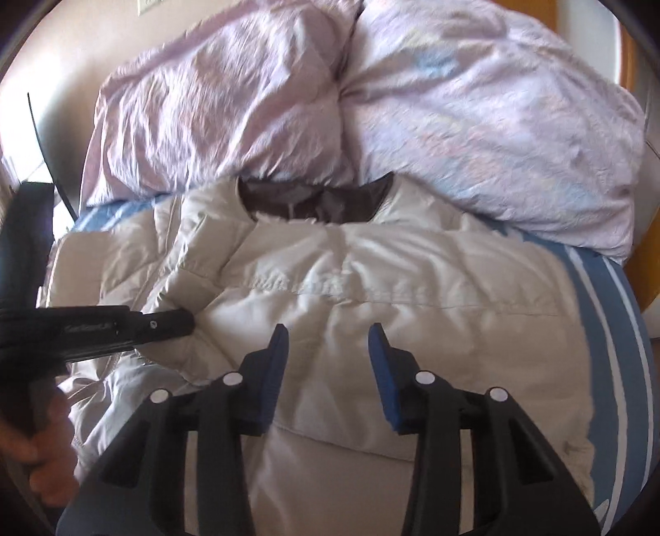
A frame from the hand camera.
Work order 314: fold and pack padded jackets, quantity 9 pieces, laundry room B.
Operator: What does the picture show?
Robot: A padded beige jacket lies on a bed with a blue-and-white striped sheet and pale pinkish pillows, with black gripper jaws in front and a hand holding another black device at the left.
Operator: does point (490,315) sit closer to the lens than point (150,226) does
Robot: yes
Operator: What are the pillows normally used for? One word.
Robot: Sleeping
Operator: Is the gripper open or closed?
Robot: It is open
Operator: Estimate depth: point (344,452). A rough figure will do. Tell me briefly.
Robot: Point (344,452) appears at a camera distance of 0.11 metres.
Operator: How far away does point (484,399) sit from the point where this was shot? A rough figure will do. Tell me briefly.
Robot: From the lens, point (484,399) is about 0.06 metres away.
Operator: Which is nearest the camera out of point (406,431) and the spot located at (454,124)? Use a full sentence.
Robot: Between the spot located at (454,124) and point (406,431), the nearer to the camera turns out to be point (406,431).
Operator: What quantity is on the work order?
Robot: The work order lists 9 pieces.
